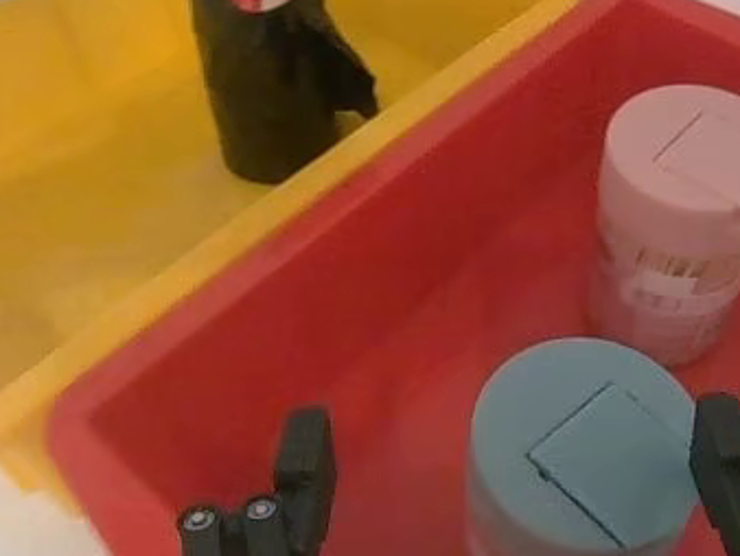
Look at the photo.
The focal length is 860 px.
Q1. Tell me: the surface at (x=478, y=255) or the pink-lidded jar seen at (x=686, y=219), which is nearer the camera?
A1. The pink-lidded jar seen at (x=686, y=219) is closest.

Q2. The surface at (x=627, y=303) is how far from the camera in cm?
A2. Around 25.0 centimeters.

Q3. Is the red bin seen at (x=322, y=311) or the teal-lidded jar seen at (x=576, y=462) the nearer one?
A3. It looks like the teal-lidded jar is nearer.

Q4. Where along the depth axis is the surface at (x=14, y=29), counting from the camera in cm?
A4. The camera is 32.8 centimeters from the surface at (x=14, y=29).

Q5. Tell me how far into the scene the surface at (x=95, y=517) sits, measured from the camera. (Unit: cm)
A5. The camera is 19.3 centimeters from the surface at (x=95, y=517).

